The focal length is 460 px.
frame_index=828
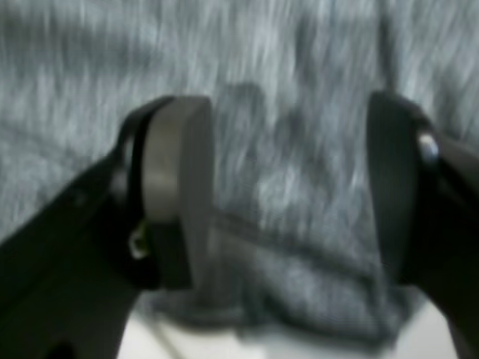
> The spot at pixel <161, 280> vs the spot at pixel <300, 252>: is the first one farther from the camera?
no
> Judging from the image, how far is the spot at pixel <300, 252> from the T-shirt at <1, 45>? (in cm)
13.0 cm
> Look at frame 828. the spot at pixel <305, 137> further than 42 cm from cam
no
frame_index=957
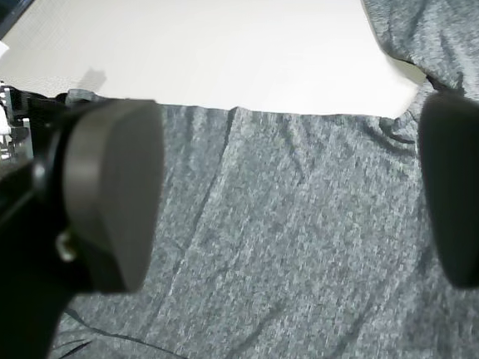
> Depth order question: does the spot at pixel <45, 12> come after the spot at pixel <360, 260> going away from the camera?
yes
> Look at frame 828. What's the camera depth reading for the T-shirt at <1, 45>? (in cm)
Approximately 16.6 cm.
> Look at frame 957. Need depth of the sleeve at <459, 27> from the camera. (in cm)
Close to 36.7 cm.
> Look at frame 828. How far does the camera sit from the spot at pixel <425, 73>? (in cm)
Maybe 16.5 cm.
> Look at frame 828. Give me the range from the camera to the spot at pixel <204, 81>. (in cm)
16.9 cm.
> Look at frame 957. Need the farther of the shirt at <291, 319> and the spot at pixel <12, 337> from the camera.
The shirt at <291, 319> is more distant.
